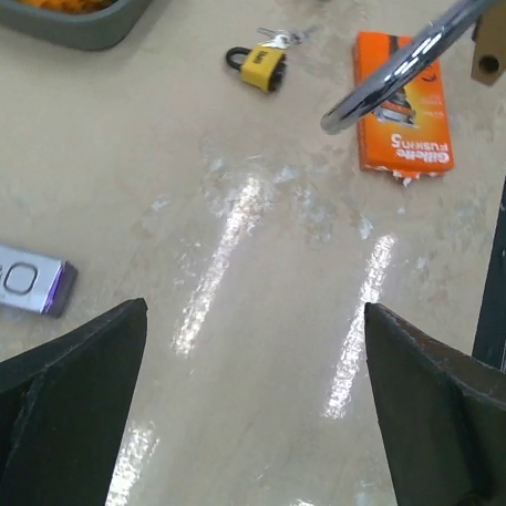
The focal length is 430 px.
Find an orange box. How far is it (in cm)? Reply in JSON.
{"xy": [402, 137], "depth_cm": 47.1}
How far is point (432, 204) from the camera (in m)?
0.475
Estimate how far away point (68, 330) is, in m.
0.382
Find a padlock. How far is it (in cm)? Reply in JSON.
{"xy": [260, 65], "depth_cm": 46.8}
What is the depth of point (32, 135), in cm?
43.6
